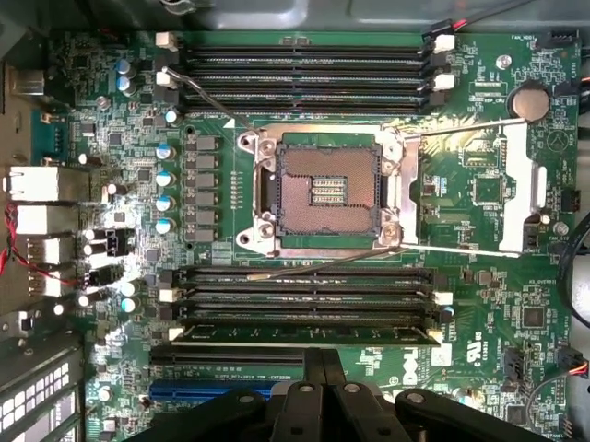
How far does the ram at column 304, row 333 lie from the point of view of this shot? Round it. 20 cm
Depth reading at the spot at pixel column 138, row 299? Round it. 21 cm
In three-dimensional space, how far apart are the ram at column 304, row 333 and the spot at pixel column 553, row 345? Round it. 15 cm
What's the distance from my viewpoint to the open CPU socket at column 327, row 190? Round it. 21 cm
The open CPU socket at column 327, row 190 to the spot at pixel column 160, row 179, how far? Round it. 9 cm
